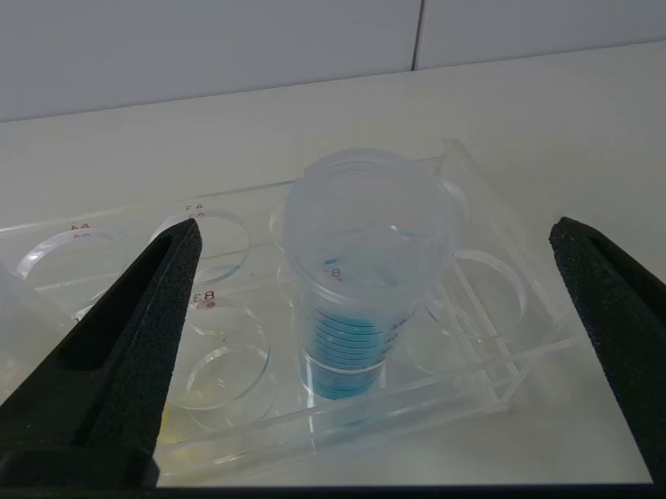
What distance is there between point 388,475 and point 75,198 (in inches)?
8.66

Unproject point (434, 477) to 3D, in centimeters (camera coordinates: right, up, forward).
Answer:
(3.8, -8.4, 16.4)

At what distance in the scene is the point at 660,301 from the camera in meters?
0.084

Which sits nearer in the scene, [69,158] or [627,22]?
[69,158]

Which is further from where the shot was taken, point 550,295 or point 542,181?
point 542,181

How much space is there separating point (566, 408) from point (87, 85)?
33.1 cm

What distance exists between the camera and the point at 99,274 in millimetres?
222

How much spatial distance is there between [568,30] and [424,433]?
0.347 meters

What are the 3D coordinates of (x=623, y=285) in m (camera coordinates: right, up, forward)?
(0.059, -0.007, 0.089)

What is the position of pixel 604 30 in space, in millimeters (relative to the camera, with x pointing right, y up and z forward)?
(228, 184, 365)

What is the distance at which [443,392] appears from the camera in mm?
184

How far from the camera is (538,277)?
0.732 ft

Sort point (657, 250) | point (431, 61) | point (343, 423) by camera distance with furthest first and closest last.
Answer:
point (431, 61) → point (657, 250) → point (343, 423)

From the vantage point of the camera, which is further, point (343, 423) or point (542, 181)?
point (542, 181)

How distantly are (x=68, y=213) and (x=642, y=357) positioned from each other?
266 mm

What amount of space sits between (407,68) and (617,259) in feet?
0.951

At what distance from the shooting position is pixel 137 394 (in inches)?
3.13

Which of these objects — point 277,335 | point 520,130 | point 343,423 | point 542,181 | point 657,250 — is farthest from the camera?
point 520,130

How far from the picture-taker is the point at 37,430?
6.3cm

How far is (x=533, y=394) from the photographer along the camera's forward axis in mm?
185

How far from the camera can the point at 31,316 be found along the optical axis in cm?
19.9

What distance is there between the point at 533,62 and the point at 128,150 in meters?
0.318

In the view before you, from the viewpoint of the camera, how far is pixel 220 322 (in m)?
0.203
